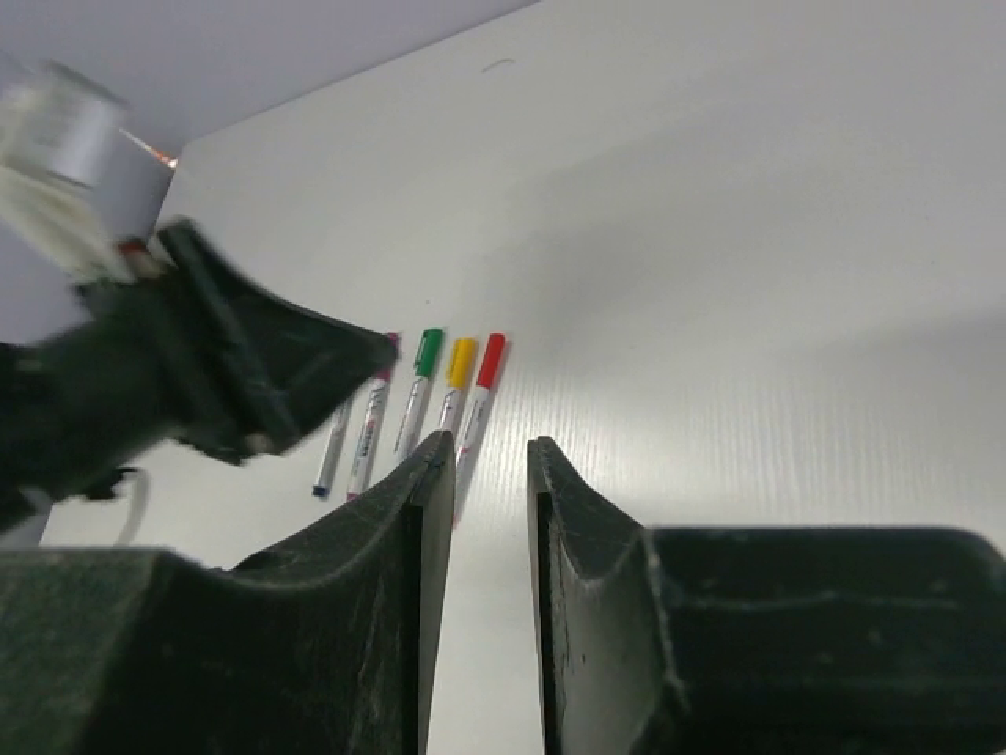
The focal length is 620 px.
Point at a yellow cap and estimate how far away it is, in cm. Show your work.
Pixel: (462, 354)
Endpoints: (456, 387), (467, 339)
Size in pixels = √((467 - 456)² + (387 - 339)²) = 49 px
Physical size ≈ 3.8 cm
Depth = focal length × physical size / size in pixels = 620 × 3.8 / 49 = 48.1 cm
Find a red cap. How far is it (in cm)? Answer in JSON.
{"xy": [494, 349], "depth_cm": 45.7}
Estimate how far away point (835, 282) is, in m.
0.366
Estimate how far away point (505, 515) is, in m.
0.408
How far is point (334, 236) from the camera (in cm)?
60.7
